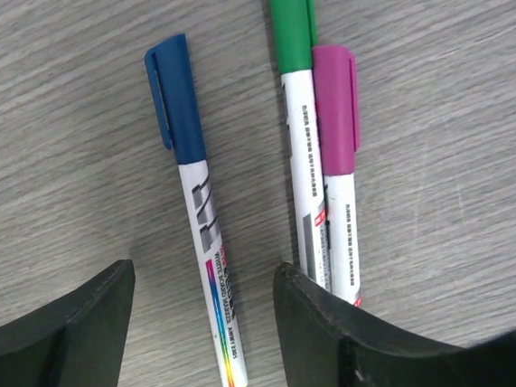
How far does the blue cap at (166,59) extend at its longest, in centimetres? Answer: about 3.9 cm
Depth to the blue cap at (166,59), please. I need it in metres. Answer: about 0.124 m
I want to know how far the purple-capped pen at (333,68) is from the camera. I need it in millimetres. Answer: about 121 mm
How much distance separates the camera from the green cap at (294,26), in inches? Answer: about 4.7 in
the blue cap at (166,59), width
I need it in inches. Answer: about 0.5 in
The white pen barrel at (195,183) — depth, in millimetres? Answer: about 135 mm
